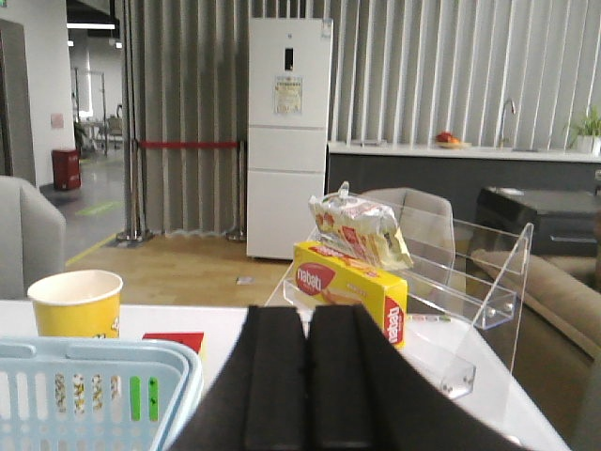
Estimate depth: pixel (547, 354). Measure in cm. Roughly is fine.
127

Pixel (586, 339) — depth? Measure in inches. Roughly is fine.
45

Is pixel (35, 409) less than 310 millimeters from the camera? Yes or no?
no

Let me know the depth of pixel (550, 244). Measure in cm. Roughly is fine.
180

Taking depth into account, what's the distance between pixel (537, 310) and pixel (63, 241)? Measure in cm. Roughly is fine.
163

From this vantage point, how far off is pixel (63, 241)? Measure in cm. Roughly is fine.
174

